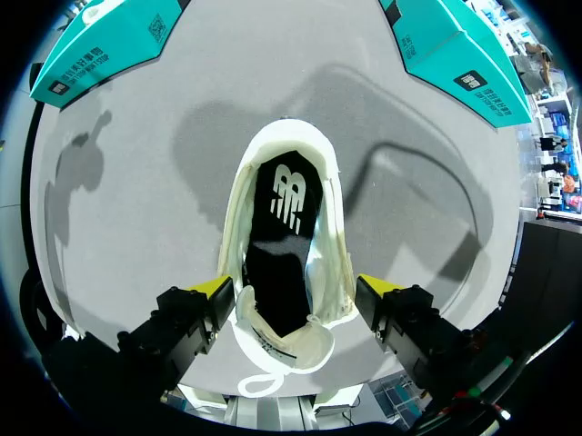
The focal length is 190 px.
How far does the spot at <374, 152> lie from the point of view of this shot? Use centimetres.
Roughly 22.3 centimetres
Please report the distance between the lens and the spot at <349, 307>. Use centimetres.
Roughly 11.2 centimetres
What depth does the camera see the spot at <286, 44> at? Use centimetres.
Roughly 19.6 centimetres
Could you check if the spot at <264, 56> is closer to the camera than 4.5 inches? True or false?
False
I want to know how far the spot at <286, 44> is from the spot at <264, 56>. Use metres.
Roughly 0.039 metres
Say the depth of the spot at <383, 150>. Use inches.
Roughly 8.8 inches
